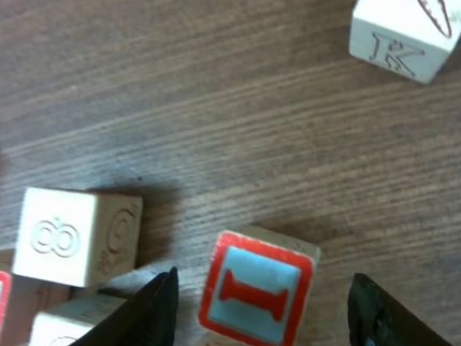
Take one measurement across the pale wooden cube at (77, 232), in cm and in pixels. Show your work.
Real span ≈ 3.1 cm
Opposite edges: (71, 285), (83, 191)
Span in the image = sqrt((83 - 71)^2 + (285 - 191)^2) = 95 px
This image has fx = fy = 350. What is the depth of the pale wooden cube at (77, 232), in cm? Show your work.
Depth = focal length * real span / span in the image = 350 * 3.1 / 95 = 11.4 cm
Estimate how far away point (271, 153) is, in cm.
13.9
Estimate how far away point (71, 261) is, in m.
0.116
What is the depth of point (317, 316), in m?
0.127
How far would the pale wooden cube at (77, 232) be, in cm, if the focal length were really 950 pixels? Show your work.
Depth = focal length * real span / span in the image = 950 * 3.1 / 95 = 31.0 cm
